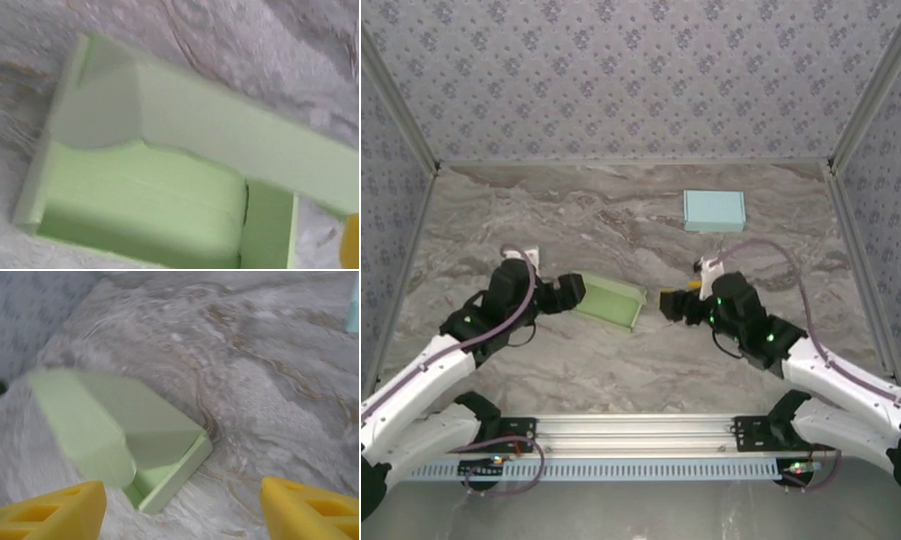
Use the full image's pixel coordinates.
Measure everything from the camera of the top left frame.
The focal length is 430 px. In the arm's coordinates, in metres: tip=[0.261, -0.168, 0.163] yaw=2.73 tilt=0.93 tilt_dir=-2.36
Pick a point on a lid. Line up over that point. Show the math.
Lid: at (268, 146)
Going straight down, the gripper lands at: (13, 246)
Error right in the picture: about 0.050 m
Error up in the picture: about 0.028 m
Picture right, in the arm's axes = (cos(yaw), sin(yaw)) = (cos(2.73), sin(2.73)) = (-0.916, 0.400)
Picture up, in the arm's axes = (-sin(yaw), cos(yaw)) = (-0.400, -0.916)
Move = error right * picture right + error up * picture up = 0.050 * (-0.916, 0.400) + 0.028 * (-0.400, -0.916) = (-0.057, -0.006) m
Goal = tip + move = (0.261, -0.168) + (-0.057, -0.006) = (0.204, -0.174) m
Length of the move = sqrt((-0.057)^2 + (-0.006)^2) = 0.057 m
Lined up to begin with (within 0.02 m)? 0.057 >= 0.02, so no
